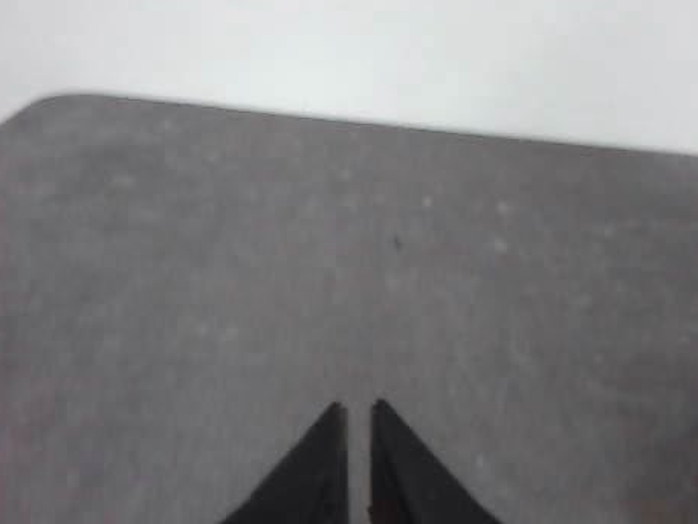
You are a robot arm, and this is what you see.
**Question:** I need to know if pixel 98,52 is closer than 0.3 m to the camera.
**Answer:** no

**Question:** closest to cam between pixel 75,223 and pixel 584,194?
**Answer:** pixel 75,223

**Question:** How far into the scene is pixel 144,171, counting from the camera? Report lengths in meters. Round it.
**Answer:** around 0.56 m

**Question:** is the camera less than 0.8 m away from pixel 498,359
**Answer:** yes

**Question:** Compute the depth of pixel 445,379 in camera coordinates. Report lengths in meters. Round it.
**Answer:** around 0.36 m

